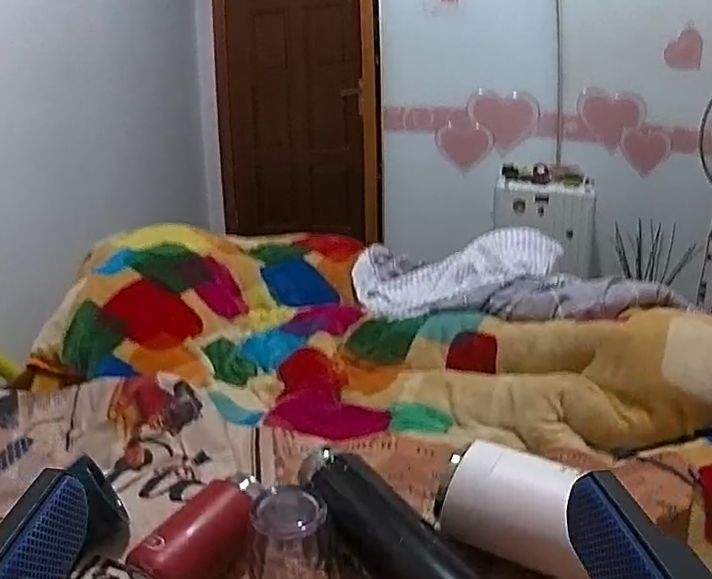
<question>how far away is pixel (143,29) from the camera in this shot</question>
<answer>Pixel (143,29) is at a depth of 227.8 cm.</answer>
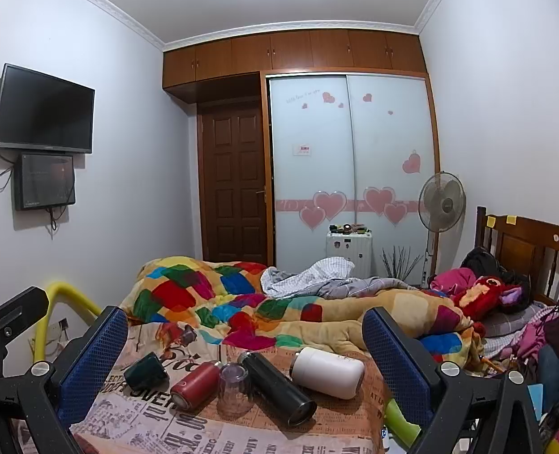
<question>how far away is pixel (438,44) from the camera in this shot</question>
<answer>Pixel (438,44) is at a depth of 165.4 cm.</answer>
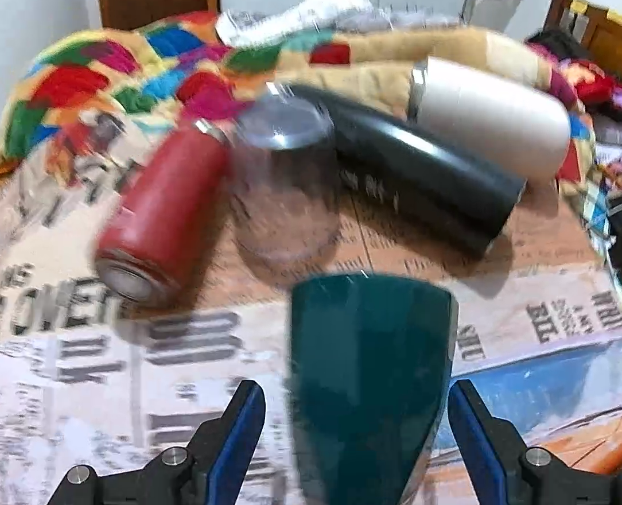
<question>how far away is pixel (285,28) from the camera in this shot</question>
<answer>Pixel (285,28) is at a depth of 75.1 cm.</answer>
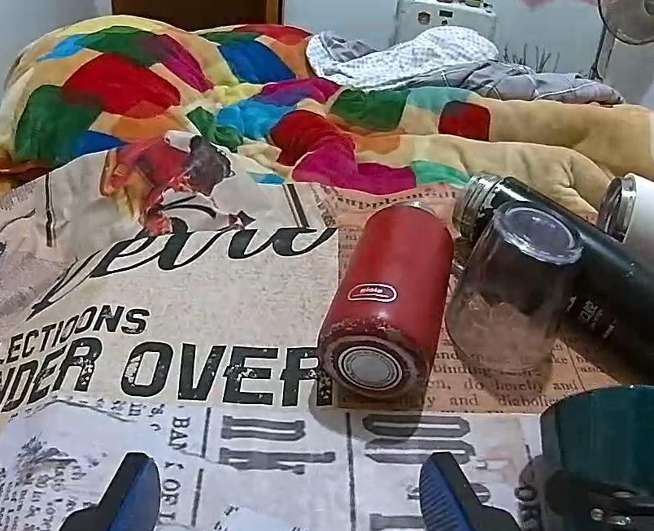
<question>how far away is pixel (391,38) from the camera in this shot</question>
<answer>Pixel (391,38) is at a depth of 200.1 cm.</answer>
